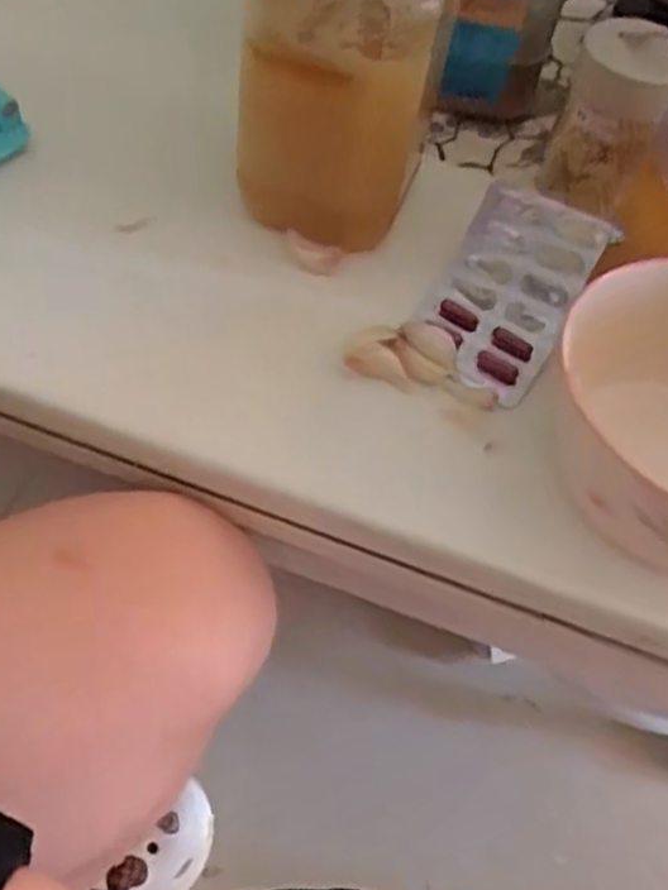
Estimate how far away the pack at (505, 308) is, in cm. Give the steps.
Endpoints: (563, 203), (462, 382)
Real span ≈ 8.7 cm
Span in the image = √((563 - 462)² + (382 - 203)²) = 206 px
Focal length ≈ 900 px
Distance from the camera = focal length · real span / span in the image = 900 · 8.7 / 206 = 38.0 cm
